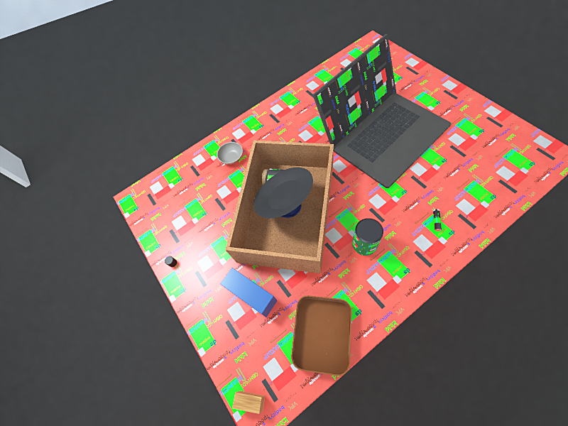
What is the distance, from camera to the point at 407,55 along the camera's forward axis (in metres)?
1.240

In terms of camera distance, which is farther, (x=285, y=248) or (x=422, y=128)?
(x=422, y=128)

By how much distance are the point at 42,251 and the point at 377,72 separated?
2136 mm

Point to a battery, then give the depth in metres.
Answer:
(437, 220), 0.895 metres

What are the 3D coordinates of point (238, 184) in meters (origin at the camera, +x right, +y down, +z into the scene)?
(-0.161, -0.099, 1.062)

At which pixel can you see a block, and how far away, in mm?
(248, 402), 723 mm

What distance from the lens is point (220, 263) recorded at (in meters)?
0.940

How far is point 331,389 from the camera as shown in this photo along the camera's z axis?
1.363m

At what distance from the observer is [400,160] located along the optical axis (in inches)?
39.74

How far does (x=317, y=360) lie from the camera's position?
2.574 feet

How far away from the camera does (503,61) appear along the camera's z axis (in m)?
2.095

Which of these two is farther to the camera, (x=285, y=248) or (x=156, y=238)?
(x=156, y=238)

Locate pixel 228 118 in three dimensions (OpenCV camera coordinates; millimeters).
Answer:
(-404, -686, 2186)

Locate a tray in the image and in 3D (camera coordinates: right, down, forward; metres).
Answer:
[322, 335], at (0.104, 0.328, 0.809)

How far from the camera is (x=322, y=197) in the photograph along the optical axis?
3.260 ft

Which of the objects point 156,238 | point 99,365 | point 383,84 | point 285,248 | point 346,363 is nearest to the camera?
point 346,363

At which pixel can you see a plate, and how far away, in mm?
(283, 192), 912 mm

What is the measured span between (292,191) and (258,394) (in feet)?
1.796

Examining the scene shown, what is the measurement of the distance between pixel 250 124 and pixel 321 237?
601 millimetres

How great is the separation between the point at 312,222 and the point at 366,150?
0.326 meters

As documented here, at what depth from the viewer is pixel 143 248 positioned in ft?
3.272
